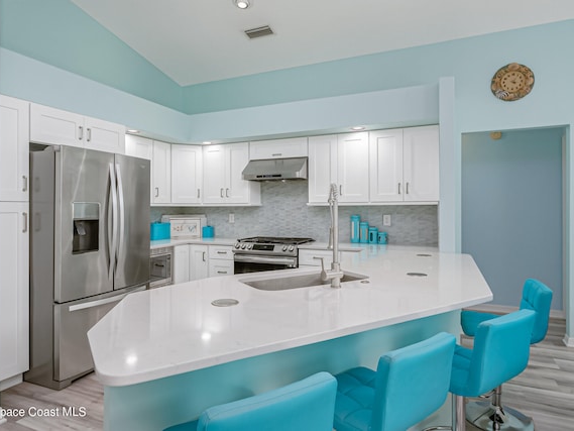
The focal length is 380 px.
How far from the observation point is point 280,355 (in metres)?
1.53

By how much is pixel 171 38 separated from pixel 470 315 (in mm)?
4257

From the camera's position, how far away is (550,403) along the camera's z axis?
276 centimetres

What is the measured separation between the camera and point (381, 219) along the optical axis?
468 centimetres

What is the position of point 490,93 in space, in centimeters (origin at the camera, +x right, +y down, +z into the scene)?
(214, -129, 410)

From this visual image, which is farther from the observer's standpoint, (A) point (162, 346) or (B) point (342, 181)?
(B) point (342, 181)

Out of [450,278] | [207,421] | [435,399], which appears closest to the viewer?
[207,421]

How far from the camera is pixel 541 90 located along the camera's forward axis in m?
3.93

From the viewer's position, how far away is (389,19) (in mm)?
4011

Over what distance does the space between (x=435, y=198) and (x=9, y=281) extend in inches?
152

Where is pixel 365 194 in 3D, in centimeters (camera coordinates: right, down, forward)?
(88, -24, 433)

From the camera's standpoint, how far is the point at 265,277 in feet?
7.50

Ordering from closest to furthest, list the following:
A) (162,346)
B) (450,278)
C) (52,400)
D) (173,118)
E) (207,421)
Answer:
(207,421)
(162,346)
(450,278)
(52,400)
(173,118)

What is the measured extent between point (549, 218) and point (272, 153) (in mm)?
3596

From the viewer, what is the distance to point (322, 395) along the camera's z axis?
998 mm

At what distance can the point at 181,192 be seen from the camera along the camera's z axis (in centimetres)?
497

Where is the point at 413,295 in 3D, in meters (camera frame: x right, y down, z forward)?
(0.59, 0.37, 1.81)

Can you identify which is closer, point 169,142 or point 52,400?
point 52,400

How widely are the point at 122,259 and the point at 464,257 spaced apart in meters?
3.00

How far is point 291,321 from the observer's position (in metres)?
1.40

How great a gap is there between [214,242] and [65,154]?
216cm

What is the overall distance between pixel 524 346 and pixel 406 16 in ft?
11.2

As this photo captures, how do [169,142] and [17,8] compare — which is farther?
[169,142]
